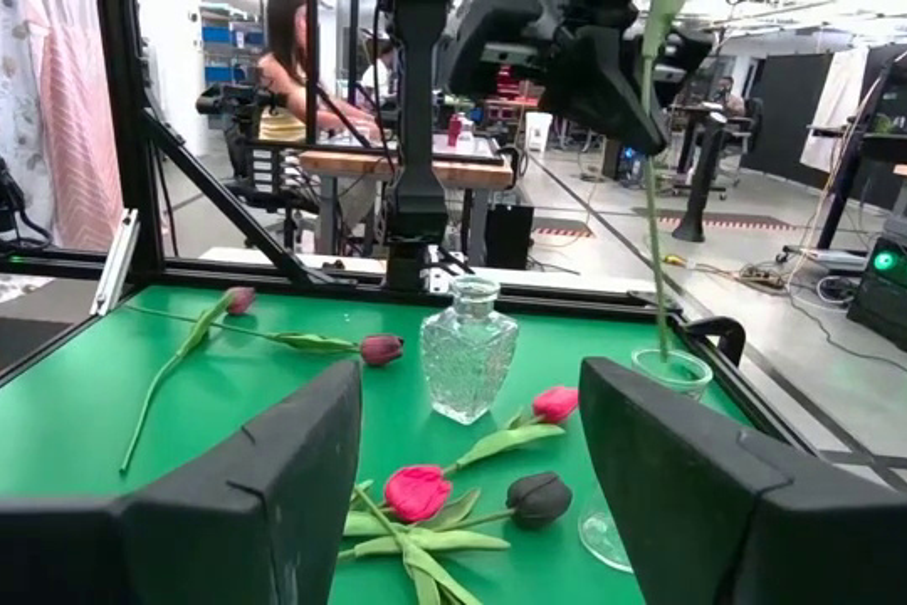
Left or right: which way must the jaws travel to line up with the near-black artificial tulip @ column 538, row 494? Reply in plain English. It's right for the near-black artificial tulip @ column 538, row 494.
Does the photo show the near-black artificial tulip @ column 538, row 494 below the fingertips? Yes.
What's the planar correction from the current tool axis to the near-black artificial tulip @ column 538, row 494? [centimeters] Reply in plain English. Shift 7 cm right and 20 cm down.
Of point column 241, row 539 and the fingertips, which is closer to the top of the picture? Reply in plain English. The fingertips are closer to the top edge than point column 241, row 539.
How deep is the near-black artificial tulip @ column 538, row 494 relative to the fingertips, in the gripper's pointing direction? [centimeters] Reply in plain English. 21 cm more.
